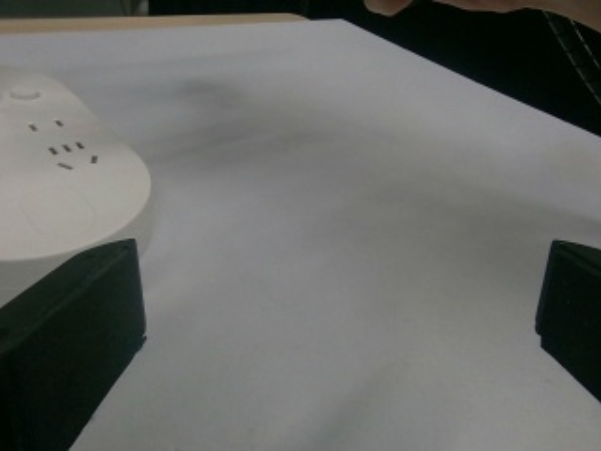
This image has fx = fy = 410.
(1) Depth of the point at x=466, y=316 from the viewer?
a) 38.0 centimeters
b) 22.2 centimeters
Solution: b) 22.2 centimeters
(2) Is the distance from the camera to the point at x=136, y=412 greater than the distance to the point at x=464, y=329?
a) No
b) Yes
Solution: a) No
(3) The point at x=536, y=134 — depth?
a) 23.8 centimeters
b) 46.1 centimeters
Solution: b) 46.1 centimeters
